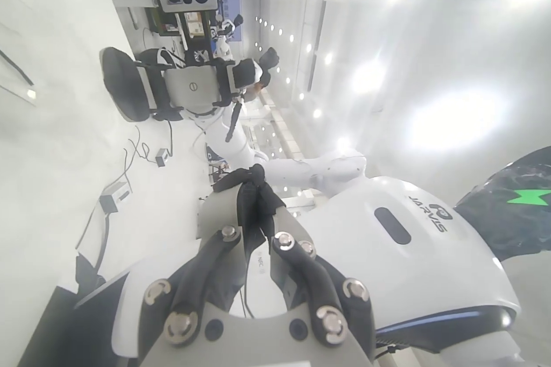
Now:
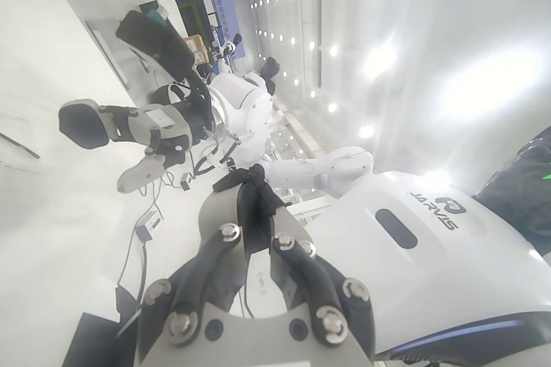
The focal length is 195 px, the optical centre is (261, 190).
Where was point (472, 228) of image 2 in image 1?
[458, 232]
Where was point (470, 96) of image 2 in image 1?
[434, 128]
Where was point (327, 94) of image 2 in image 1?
[314, 99]
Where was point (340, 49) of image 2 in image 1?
[334, 58]
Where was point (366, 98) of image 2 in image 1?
[349, 111]
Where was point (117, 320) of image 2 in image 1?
[76, 291]
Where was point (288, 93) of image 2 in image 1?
[278, 89]
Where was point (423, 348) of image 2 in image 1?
[401, 331]
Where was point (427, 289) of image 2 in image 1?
[416, 279]
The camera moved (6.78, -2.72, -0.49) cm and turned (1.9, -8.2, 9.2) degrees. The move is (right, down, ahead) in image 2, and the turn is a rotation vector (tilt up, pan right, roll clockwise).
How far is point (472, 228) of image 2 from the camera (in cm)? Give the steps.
In image 1: (458, 232)
Lens distortion: small
With the camera's turn undone = (458, 232) rotated by (-1.9, 8.2, -9.2) degrees = (532, 206)
Disparity in x = 532 - 472 = 60 px
Pixels from centre = 532 - 261 = 271 px
Depth = (focal length * move right - pixels from centre * move ahead) / disparity = (195 * 6.78 - 271 * (-0.49)) / 60 = (1322.1 - (-132.79)) / 60 = 1454.89 / 60 = 24.2 cm
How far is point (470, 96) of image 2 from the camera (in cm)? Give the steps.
In image 1: (434, 128)
Lens distortion: small
With the camera's turn undone = (434, 128) rotated by (-1.9, 8.2, -9.2) degrees = (474, 93)
Disparity in x = 474 - 470 = 4 px, too small to triangulate
Depth by eye: about 300.4 cm
